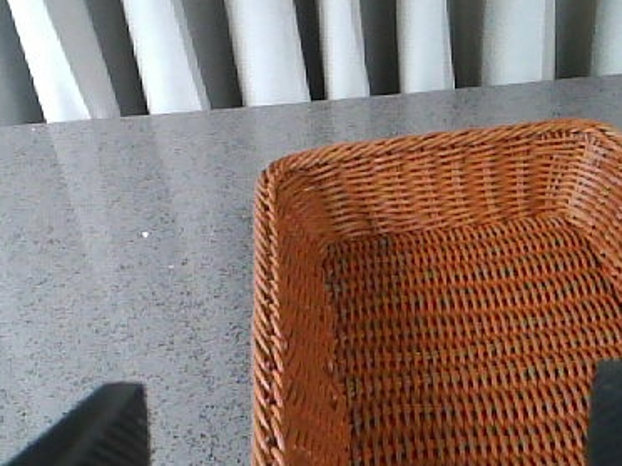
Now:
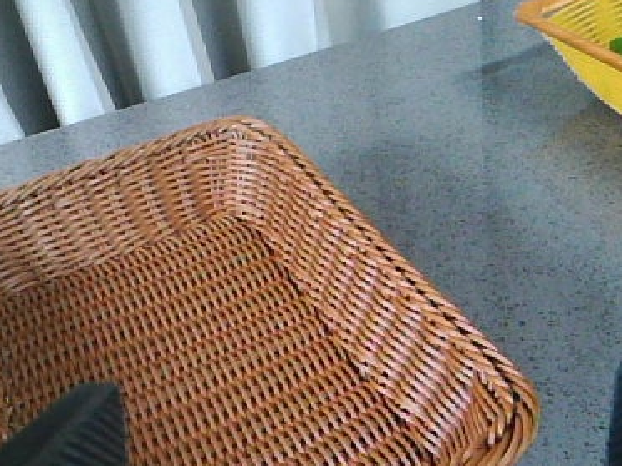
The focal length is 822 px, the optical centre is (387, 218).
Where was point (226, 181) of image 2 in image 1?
[564, 182]
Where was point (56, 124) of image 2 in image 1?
[397, 90]
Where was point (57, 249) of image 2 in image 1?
[395, 207]
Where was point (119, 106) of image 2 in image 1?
[458, 85]
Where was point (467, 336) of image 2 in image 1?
out of view
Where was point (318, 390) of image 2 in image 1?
out of view
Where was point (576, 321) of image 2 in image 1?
out of view
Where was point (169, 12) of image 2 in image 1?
[533, 5]
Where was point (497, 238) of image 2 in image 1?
out of view
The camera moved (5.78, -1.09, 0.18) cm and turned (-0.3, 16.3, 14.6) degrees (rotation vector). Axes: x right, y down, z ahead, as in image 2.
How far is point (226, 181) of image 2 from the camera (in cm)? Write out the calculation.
Match in image 1: (564, 182)
Lens distortion: small
Corrected for the turn = (564, 182) rotated by (0.3, -16.3, -14.6) degrees = (315, 165)
Parallax in x = 315 - 226 = 89 px
Pixels from centre = 315 - 387 = -72 px
Depth = (focal length * move right - pixels from centre * move ahead) / parallax = (822 * 5.78 - (-72) * 0.18) / 89 = (4751.16 - (-12.96)) / 89 = 4764.12 / 89 = 53.5 cm
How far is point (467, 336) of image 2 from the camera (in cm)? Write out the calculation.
Match in image 1: out of view, so can't triangulate
Depth by eye ~ 36.3 cm
